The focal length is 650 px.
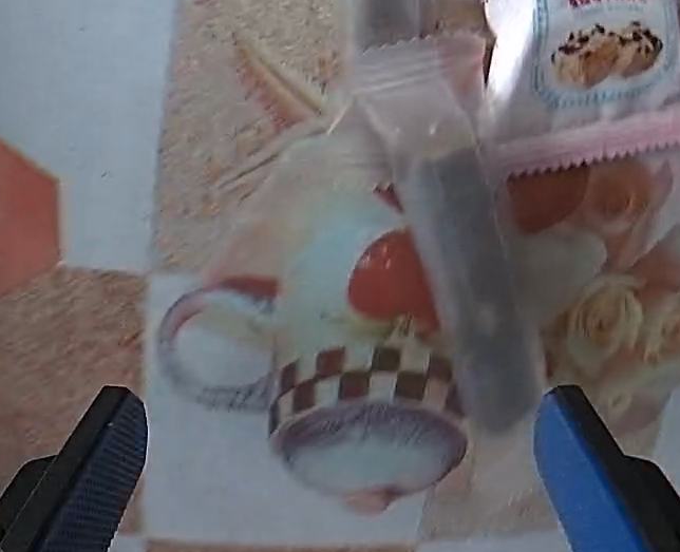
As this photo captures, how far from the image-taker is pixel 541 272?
183mm

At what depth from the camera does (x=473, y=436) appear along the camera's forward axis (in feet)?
0.605

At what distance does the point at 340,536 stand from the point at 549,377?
0.081 metres

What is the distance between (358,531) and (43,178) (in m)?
0.139

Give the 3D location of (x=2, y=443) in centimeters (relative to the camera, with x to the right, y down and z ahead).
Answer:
(-9.8, 5.1, 16.6)

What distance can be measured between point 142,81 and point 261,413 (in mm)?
95

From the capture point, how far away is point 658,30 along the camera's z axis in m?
0.158

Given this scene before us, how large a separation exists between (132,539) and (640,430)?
170 mm

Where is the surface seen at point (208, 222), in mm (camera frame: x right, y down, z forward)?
(-34, -14, 166)

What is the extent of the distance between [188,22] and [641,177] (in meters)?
0.141

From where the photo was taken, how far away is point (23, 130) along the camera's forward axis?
15.2 cm

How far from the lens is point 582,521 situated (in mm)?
96

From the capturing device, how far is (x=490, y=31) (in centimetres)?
15.8

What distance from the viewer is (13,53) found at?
0.484 feet

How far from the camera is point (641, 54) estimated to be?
160 mm

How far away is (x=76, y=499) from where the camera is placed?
0.277 feet

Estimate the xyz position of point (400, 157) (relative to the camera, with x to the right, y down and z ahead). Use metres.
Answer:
(0.015, -0.029, 0.155)

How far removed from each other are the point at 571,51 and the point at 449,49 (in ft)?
0.112
